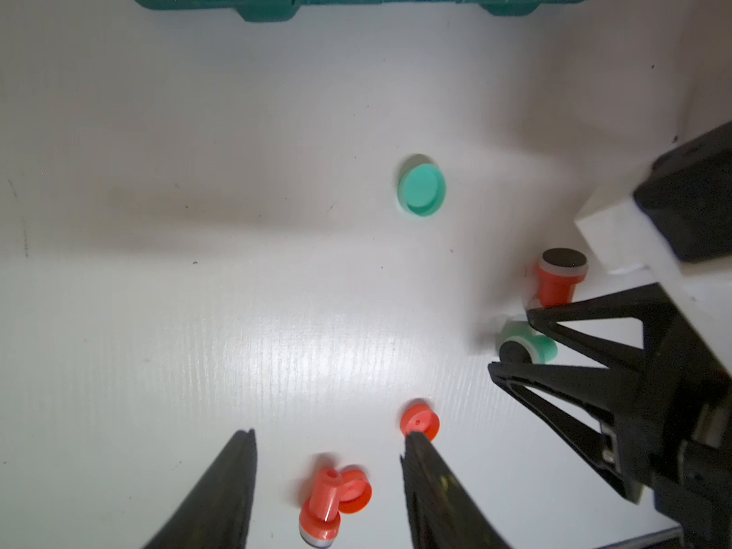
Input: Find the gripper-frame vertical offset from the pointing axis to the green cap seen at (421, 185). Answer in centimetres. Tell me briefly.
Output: It's 5 cm up.
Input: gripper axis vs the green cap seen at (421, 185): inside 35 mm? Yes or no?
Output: No
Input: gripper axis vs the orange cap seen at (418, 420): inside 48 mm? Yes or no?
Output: No
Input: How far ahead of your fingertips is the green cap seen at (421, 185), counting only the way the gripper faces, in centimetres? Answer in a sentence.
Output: To be level with the green cap seen at (421, 185), the gripper must still advance 11 cm.
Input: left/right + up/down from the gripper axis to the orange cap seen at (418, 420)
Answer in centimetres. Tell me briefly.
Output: Move 6 cm right and 9 cm down.
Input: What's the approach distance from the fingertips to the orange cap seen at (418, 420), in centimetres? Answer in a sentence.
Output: The along-axis distance from the fingertips to the orange cap seen at (418, 420) works out to 8 cm.
